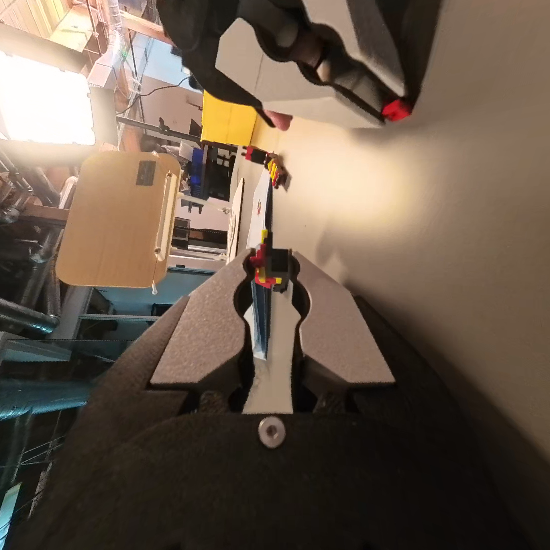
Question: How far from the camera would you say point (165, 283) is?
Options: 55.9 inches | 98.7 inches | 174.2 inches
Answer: 174.2 inches

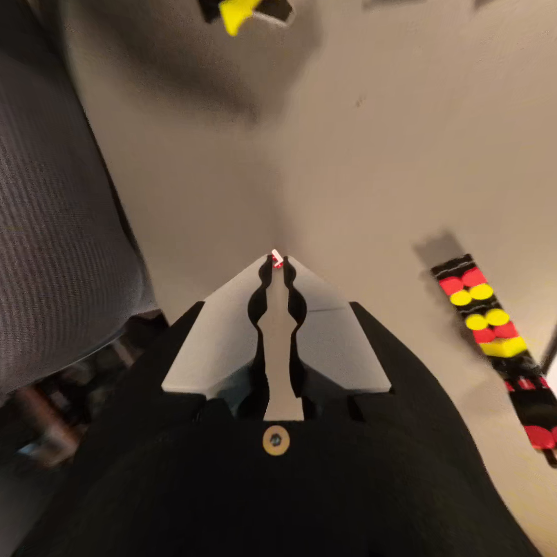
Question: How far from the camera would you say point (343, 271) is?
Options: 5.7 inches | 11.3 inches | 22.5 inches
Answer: 5.7 inches

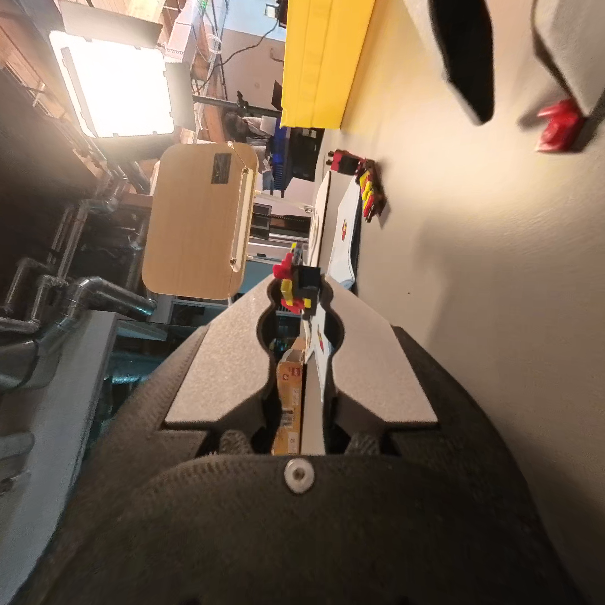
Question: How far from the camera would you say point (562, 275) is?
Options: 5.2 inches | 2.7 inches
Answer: 2.7 inches

